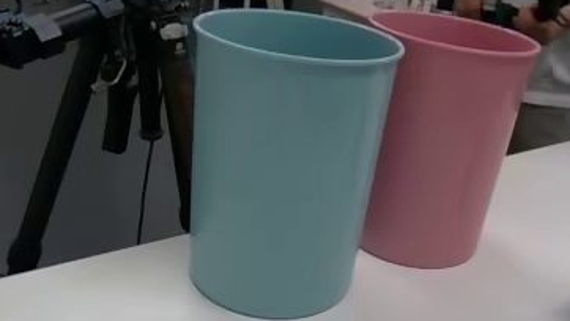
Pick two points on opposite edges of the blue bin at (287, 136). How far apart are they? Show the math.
Actual size ~ 13.0 cm
Edge pixels: (194, 163), (373, 166)
Apparent size = sqrt((373 - 194)**2 + (166 - 163)**2) = 179 px
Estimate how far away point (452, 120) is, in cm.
50.8
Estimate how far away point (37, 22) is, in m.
0.515
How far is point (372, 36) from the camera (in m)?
0.486
